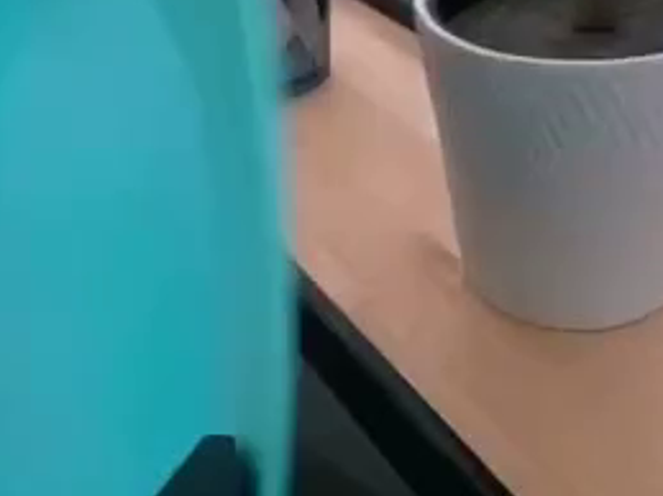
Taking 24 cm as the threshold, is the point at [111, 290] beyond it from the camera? No
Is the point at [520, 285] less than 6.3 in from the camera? No
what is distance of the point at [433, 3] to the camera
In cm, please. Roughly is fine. I'd estimate 34 cm.
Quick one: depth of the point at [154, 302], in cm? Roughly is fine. Looks like 14 cm.
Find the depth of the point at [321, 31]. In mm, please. 546 mm.
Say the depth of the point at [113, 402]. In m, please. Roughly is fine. The depth is 0.15 m.
